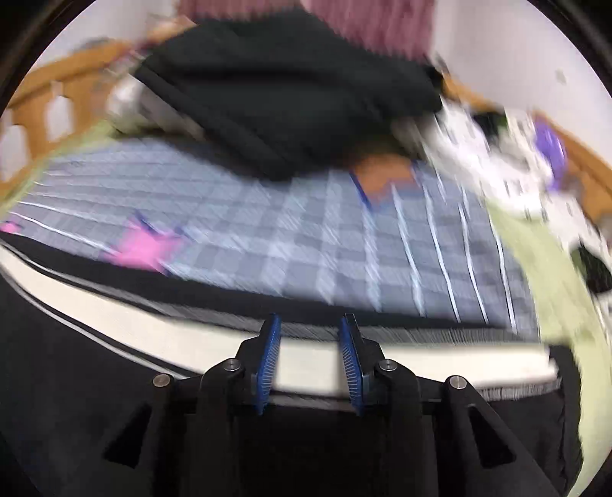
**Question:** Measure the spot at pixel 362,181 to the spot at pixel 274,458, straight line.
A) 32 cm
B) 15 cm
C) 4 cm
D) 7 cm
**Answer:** A

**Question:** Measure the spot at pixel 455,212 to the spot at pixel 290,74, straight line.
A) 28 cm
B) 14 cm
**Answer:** A

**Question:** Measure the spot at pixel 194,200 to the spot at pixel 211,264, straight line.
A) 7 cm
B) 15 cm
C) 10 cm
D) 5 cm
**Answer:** C

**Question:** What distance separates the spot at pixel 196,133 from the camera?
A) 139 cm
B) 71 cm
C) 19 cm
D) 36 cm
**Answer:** D

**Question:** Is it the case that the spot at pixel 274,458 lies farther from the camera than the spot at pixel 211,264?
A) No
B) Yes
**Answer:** A

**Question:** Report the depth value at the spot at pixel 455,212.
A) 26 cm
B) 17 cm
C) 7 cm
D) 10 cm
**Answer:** A

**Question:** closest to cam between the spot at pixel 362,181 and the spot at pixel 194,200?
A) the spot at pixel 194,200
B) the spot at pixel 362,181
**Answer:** A

